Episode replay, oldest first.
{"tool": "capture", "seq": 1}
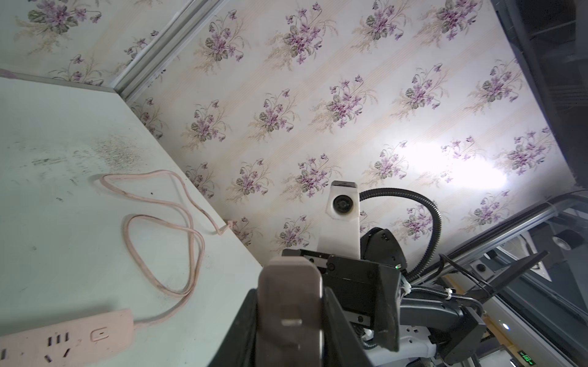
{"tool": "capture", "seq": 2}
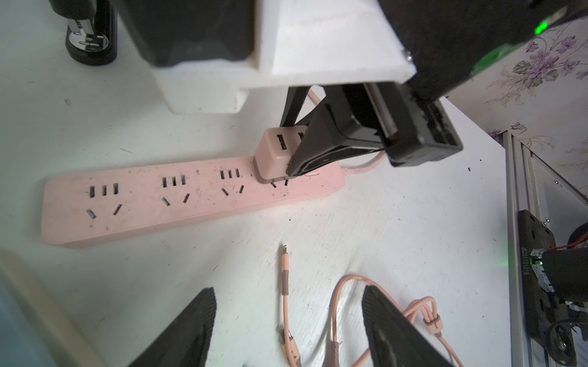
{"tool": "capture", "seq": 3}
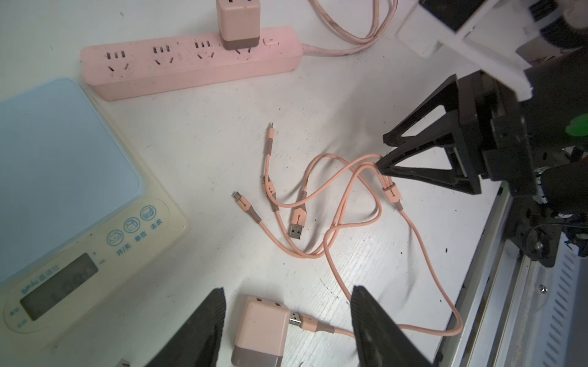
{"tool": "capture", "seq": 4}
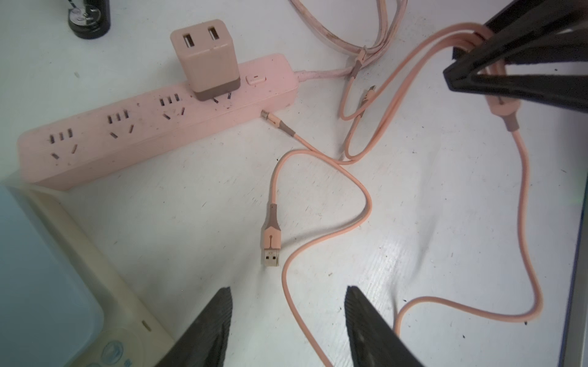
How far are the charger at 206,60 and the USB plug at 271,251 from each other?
~14.9cm
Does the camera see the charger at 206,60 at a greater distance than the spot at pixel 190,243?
no
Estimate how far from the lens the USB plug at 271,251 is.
Somewhere near 17.8cm.
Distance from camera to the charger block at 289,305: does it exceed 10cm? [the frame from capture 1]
no
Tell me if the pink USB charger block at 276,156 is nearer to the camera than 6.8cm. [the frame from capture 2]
no
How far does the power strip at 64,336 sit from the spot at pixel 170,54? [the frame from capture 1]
62.1cm or so.
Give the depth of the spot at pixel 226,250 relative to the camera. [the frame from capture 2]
Somewhere near 17.6cm.
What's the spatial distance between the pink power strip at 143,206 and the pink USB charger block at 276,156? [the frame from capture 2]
Roughly 9.9cm in a straight line.
